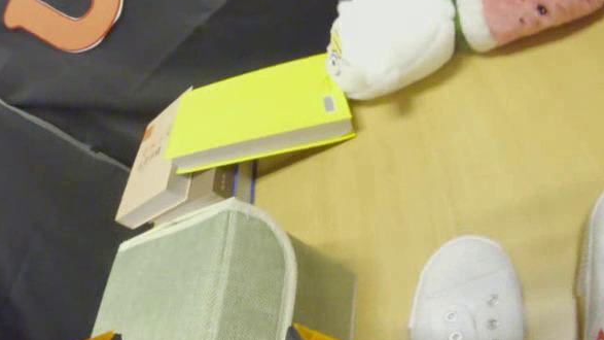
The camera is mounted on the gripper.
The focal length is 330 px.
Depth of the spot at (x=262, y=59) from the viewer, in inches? The spot at (x=262, y=59) sits about 24.6in away.
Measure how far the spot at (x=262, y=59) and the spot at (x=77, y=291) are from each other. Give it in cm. About 87.6cm.
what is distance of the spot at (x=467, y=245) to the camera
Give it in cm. Its depth is about 24.6cm.
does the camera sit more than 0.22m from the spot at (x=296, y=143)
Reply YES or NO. YES
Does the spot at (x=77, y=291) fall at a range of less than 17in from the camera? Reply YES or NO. NO
